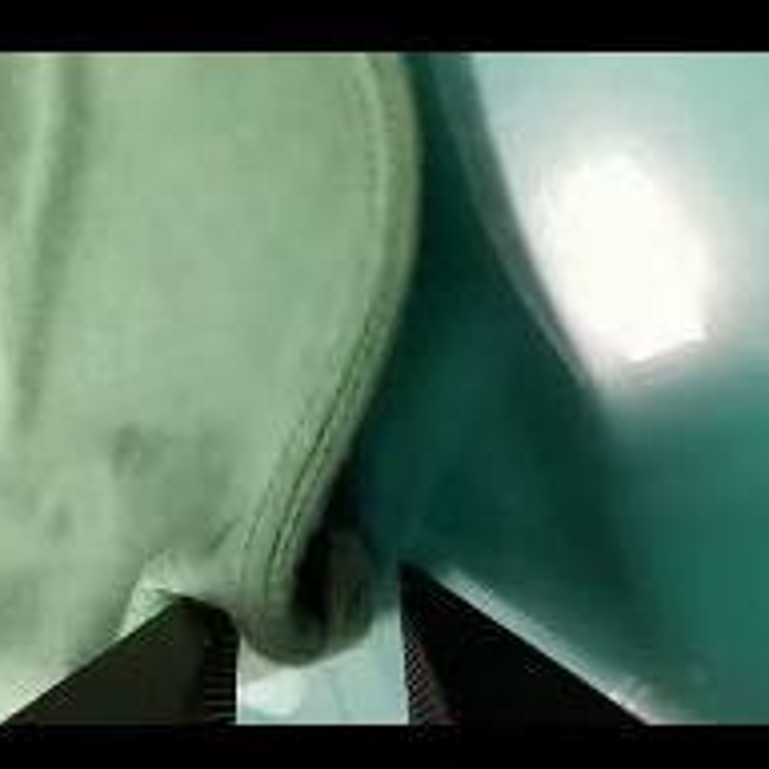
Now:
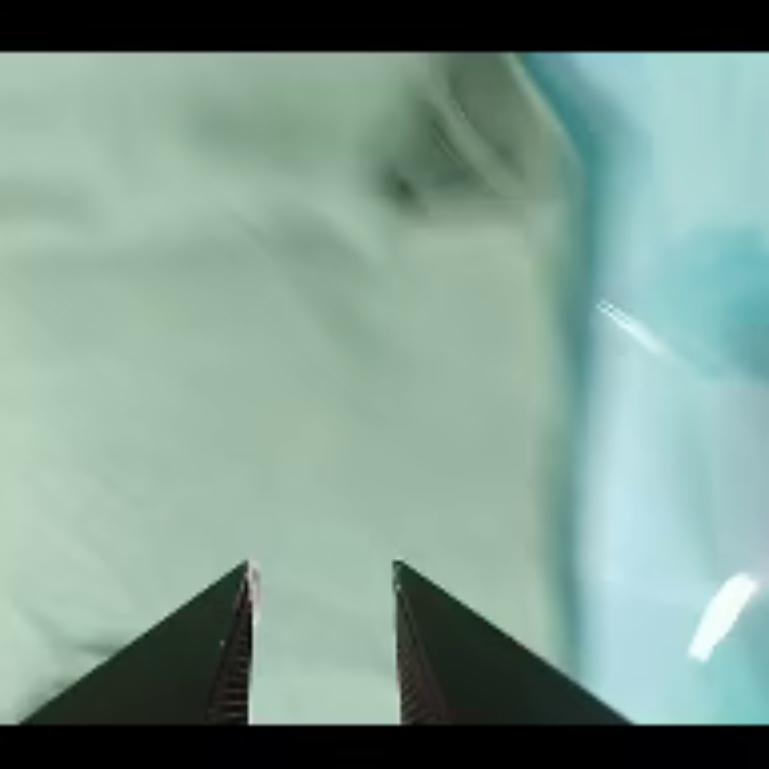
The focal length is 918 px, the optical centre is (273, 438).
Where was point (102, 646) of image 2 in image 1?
[5, 514]
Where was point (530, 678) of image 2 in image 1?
on the gripper
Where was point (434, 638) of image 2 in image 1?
on the gripper
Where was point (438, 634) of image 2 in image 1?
on the gripper
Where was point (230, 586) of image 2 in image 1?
on the gripper
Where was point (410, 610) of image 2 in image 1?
on the gripper
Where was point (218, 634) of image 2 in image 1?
on the gripper
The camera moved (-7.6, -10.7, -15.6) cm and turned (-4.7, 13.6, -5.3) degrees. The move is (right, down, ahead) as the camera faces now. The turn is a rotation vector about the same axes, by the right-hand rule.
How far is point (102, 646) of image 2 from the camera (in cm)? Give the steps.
Same point in image 1: (5, 514)
Lens distortion: small
With the camera's turn undone = (5, 514) rotated by (4.7, -13.6, 5.3) degrees = (-256, 404)
Shift in x = -256 - 102 = -358 px
Pixels from centre = -256 - 273 = -529 px
Depth = (focal length * move right - pixels from centre * move ahead) / shift = (918 * (-7.6) - (-529) * (-15.6)) / (-358) = (-6976.8 - 8252.4) / (-358) = -15229.2 / (-358) = 42.5 cm
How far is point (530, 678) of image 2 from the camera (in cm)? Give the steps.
Same point in image 1: it moves with the camera, so can't triangulate
Depth ~ 13.7 cm
